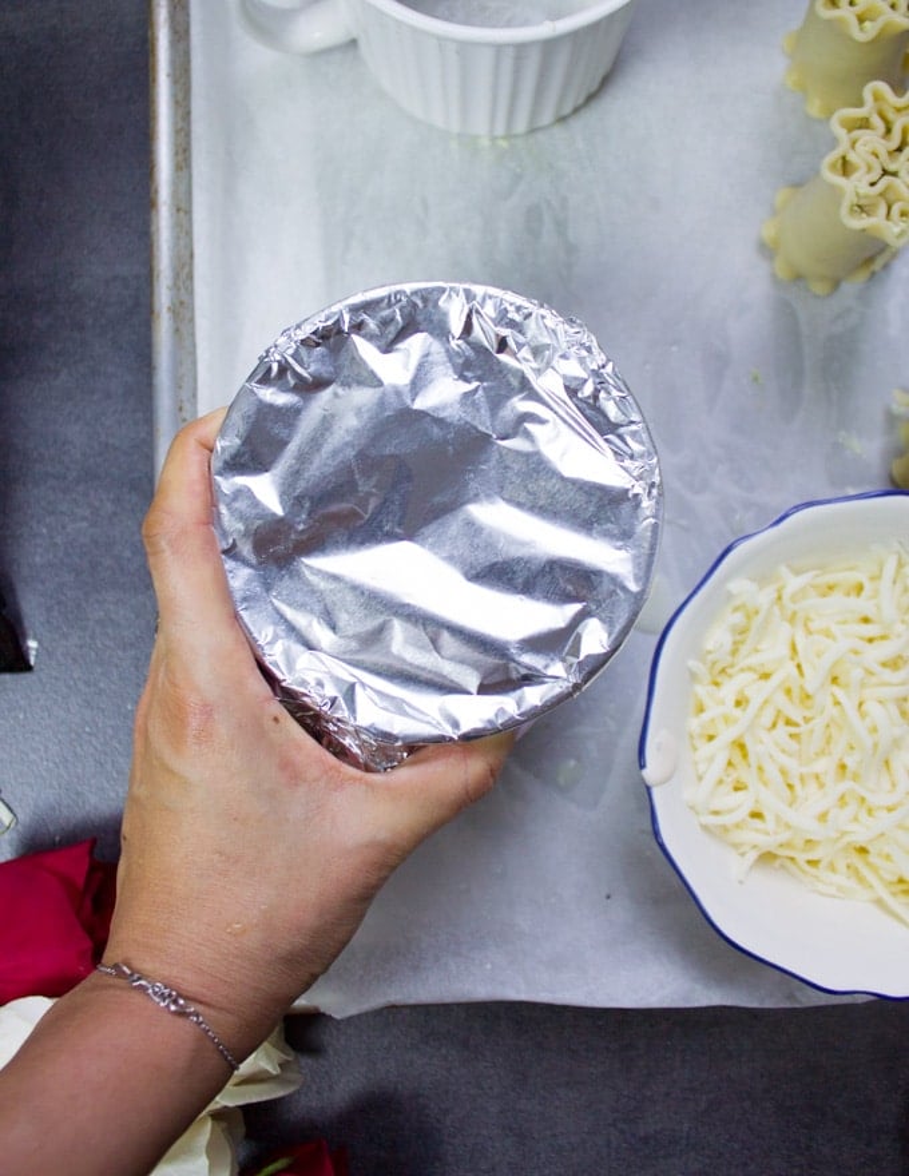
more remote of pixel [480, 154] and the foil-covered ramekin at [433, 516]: pixel [480, 154]
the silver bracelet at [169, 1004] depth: 15 in
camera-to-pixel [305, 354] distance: 15 in
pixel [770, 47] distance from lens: 19 in
